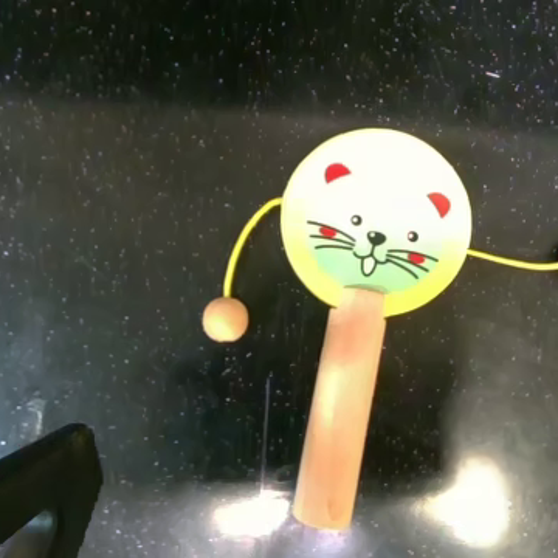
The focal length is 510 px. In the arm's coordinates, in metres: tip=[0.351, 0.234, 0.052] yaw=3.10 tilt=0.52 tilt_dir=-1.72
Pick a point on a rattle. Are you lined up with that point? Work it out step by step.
Rattle: at (375, 202)
Going straight down, the gripper lands at: (336, 411)
Error right in the picture ≈ 0.009 m
Error up in the picture ≈ 0.052 m
Picture right, in the arm's axes = (cos(yaw), sin(yaw)) = (cos(3.10), sin(3.10)) = (-0.999, 0.042)
Picture up, in the arm's axes = (-sin(yaw), cos(yaw)) = (-0.042, -0.999)
Move = error right × picture right + error up × picture up = 0.009 × (-0.999, 0.042) + 0.052 × (-0.042, -0.999) = (-0.011, -0.052) m
New position = tip + move = (0.351, 0.234) + (-0.011, -0.052) = (0.340, 0.182) m
Length of the move = √((-0.011)² + (-0.052)²) = 0.053 m
Lined up (within 0.02 m)? 0.053 ≥ 0.02, so no
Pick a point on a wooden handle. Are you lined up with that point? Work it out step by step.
Wooden handle: at (354, 332)
Going straight down, the gripper lands at: (336, 411)
Error right in the picture ≈ 0.004 m
Error up in the picture ≈ 0.019 m
Picture right, in the arm's axes = (cos(yaw), sin(yaw)) = (cos(3.10), sin(3.10)) = (-0.999, 0.042)
Picture up, in the arm's axes = (-sin(yaw), cos(yaw)) = (-0.042, -0.999)
Move = error right × picture right + error up × picture up = 0.004 × (-0.999, 0.042) + 0.019 × (-0.042, -0.999) = (-0.005, -0.019) m
New position = tip + move = (0.351, 0.234) + (-0.005, -0.019) = (0.346, 0.215) m
Length of the move = √((-0.005)² + (-0.019)²) = 0.01965 m
Lined up (within 0.02 m)? 0.01965 < 0.02, so yes
